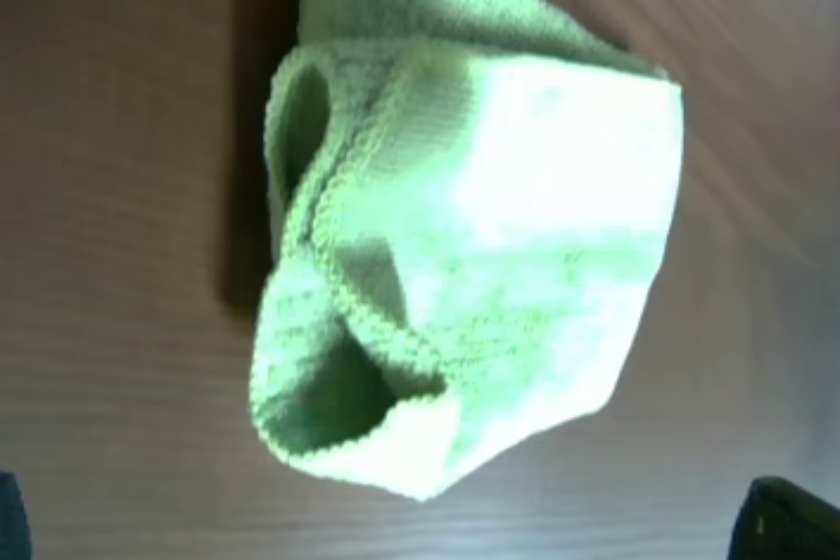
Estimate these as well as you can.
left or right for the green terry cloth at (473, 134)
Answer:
Confirmed: right.
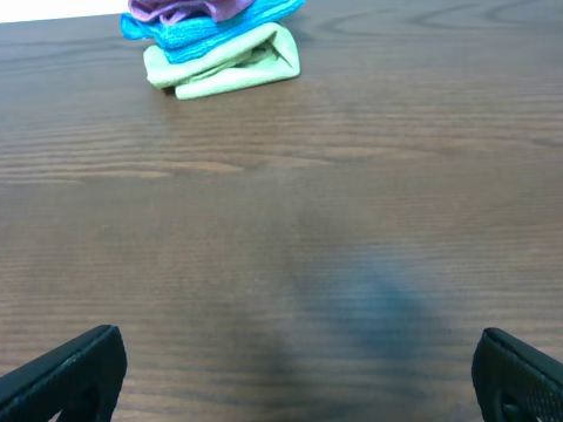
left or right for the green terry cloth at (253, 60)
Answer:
Confirmed: left.
